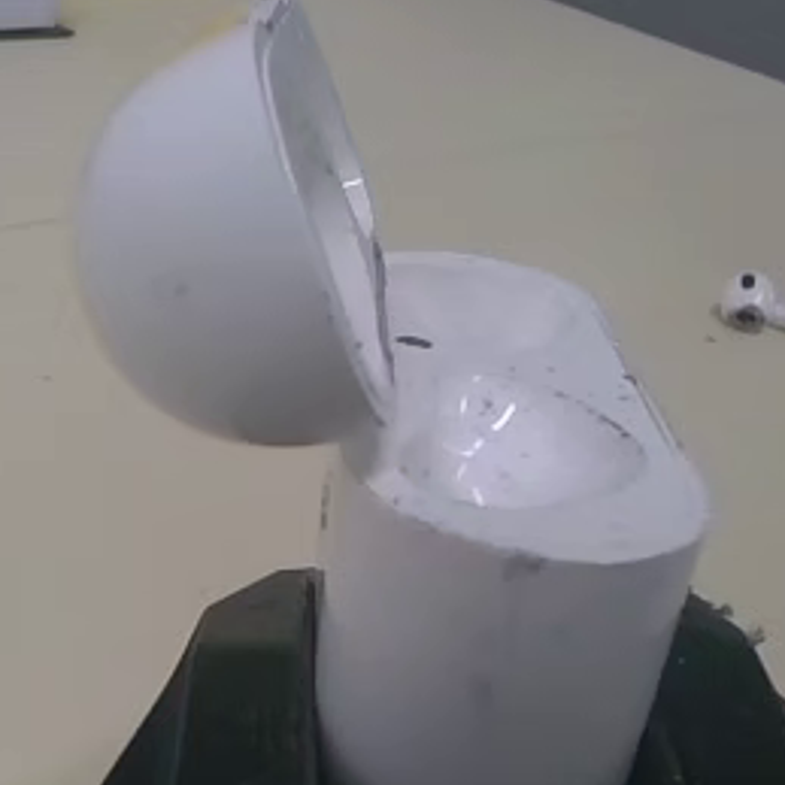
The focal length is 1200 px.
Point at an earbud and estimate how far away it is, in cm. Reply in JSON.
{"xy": [753, 304], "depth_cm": 33.1}
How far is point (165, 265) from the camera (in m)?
0.060
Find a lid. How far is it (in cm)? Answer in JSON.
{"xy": [228, 250], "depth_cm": 5.9}
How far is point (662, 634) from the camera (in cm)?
6.7
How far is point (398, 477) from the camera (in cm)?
6.4
